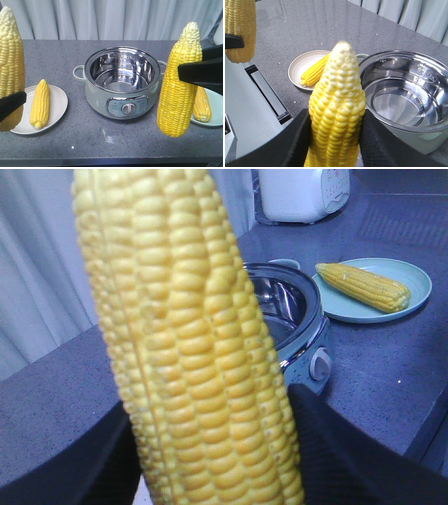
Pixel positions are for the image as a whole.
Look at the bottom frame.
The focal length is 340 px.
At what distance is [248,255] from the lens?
0.88 meters

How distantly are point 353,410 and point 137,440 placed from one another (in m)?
0.40

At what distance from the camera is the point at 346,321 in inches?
21.91

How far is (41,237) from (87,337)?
0.22 meters

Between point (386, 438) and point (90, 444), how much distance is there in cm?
39.2

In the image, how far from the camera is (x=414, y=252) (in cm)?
68.2

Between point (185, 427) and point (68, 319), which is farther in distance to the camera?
point (68, 319)

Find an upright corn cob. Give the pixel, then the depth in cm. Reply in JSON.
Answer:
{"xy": [189, 343], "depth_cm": 8.3}

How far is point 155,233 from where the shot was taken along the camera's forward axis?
80mm

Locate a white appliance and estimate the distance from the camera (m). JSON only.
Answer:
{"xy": [301, 193], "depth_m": 0.870}

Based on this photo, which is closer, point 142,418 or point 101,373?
point 142,418

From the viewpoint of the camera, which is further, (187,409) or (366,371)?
(366,371)

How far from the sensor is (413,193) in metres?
0.92

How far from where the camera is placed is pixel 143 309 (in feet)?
0.27

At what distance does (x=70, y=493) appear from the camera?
62 mm

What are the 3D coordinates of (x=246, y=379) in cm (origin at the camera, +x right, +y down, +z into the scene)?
(0.8, 1.4, 8.8)

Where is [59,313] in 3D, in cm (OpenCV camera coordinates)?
(-32.9, -2.2, 72.8)

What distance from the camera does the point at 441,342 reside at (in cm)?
47.8
